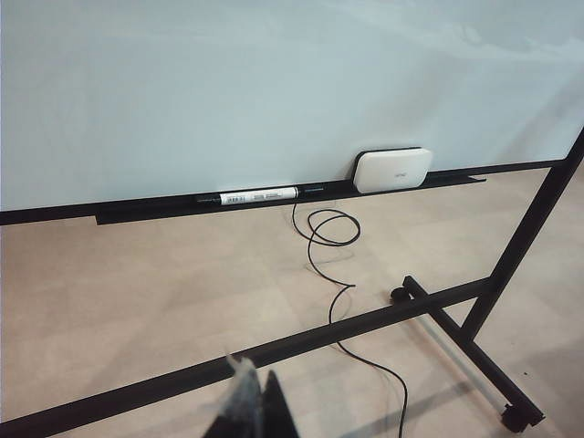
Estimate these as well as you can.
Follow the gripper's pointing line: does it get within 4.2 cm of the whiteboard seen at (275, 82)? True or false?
true
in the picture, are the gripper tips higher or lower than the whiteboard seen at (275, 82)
lower
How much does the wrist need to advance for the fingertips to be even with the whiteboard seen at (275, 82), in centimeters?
42.4
